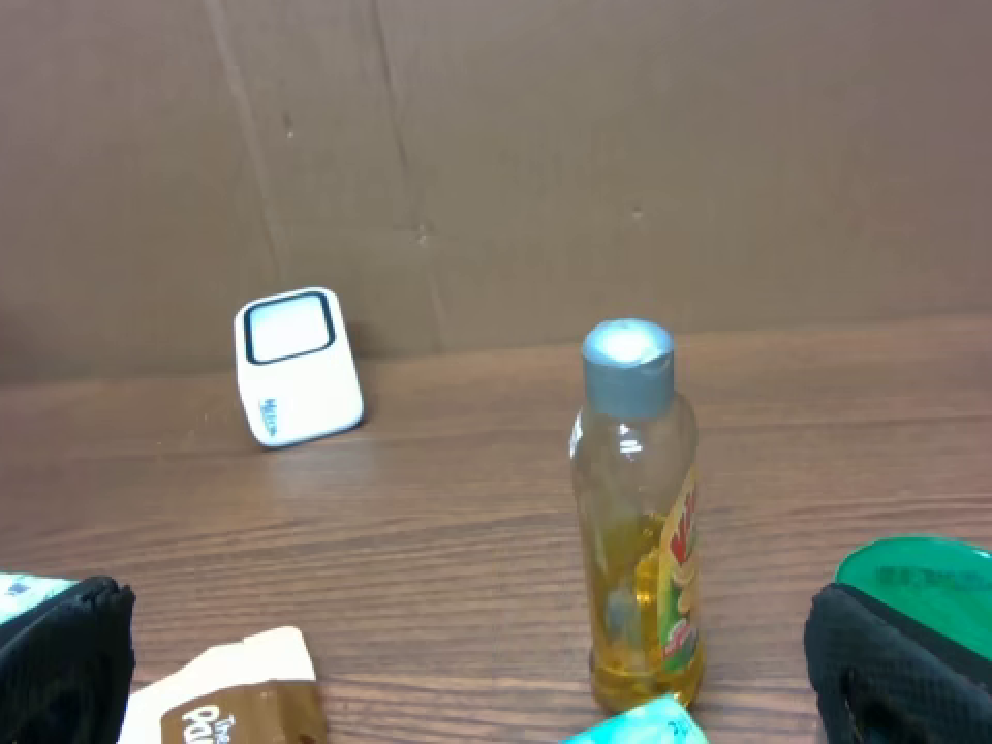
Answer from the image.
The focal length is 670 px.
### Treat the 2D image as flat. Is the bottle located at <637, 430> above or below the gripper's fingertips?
Above

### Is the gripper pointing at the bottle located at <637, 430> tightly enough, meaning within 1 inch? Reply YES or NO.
NO

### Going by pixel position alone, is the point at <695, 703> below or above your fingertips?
Below

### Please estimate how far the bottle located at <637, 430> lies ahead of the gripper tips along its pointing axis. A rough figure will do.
About 5 inches

